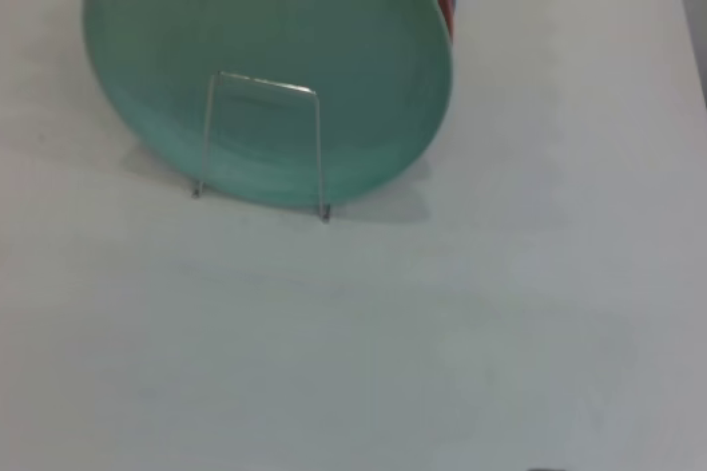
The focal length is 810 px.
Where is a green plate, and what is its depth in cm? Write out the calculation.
Pixel: (365, 80)
Endpoints: (116, 111), (445, 111)
Size in pixels = 445 - 116 = 329 px
Real size ≈ 20.1 cm
Distance from the camera = focal length × real size / size in pixels = 810 × 20.1 / 329 = 49.5 cm
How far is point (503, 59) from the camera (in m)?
0.62
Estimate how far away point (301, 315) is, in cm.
48.9
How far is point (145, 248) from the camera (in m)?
0.50
